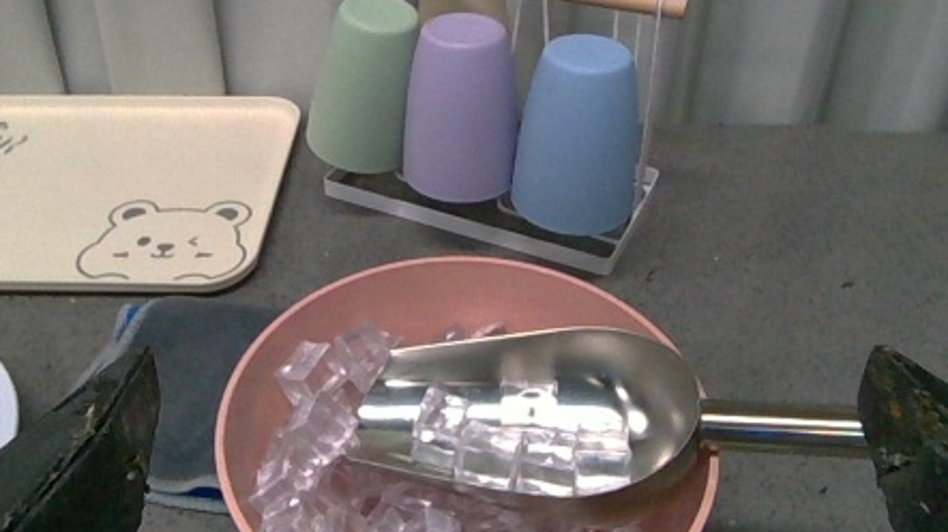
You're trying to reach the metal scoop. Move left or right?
right
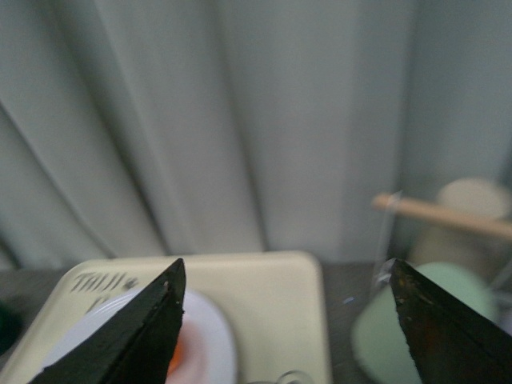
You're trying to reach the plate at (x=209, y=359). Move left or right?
left
